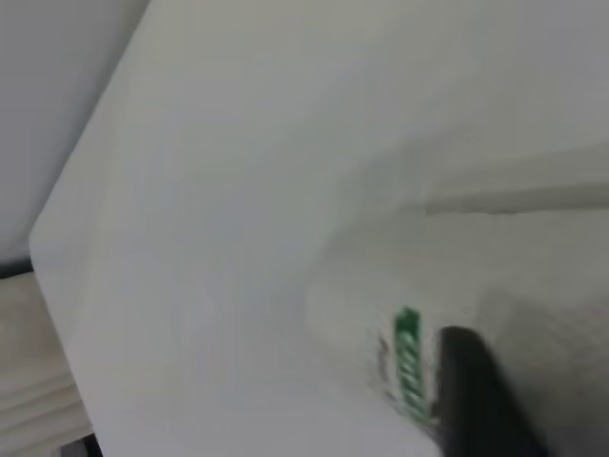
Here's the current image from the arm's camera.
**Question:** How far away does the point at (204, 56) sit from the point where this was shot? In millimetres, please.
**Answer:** Somewhere near 329 mm.

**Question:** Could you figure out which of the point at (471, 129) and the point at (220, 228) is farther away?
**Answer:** The more distant is the point at (220, 228).

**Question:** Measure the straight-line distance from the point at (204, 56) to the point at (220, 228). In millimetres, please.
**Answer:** Straight line: 99 mm.

